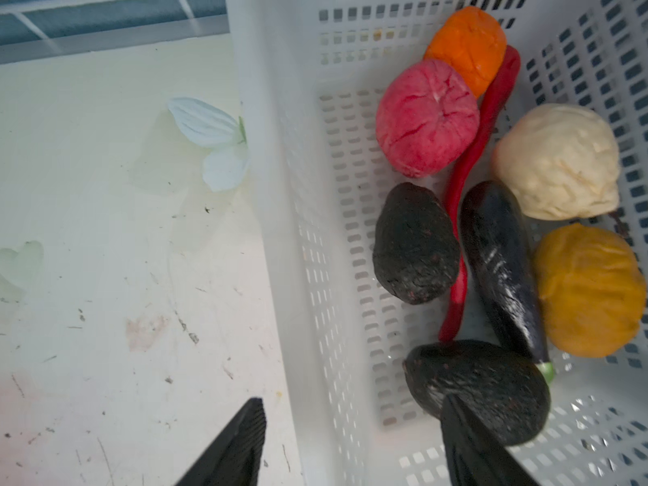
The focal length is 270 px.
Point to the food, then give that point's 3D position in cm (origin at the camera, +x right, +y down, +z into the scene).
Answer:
(426,118), at (6.6, -7.4, 17.2)

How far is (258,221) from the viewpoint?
0.743ft

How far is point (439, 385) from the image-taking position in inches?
6.35

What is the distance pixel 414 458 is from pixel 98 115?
0.35 m

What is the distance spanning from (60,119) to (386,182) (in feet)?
0.86

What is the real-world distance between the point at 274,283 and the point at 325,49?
0.609 ft

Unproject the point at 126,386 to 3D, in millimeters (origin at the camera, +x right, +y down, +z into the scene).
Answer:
(-142, 97, 208)

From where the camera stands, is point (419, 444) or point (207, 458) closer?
point (207, 458)

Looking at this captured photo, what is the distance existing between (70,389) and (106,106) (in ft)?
0.66

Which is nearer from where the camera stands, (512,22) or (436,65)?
(436,65)

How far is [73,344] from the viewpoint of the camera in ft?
0.70

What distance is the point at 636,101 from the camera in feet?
0.57

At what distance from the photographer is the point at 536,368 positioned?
0.16 meters

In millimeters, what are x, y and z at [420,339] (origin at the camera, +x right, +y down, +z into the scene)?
(78, 72, 210)

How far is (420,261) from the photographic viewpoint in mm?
170

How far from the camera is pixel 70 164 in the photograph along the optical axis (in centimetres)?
23.3

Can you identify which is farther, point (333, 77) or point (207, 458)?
point (333, 77)

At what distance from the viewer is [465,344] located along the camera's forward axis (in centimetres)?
17.3
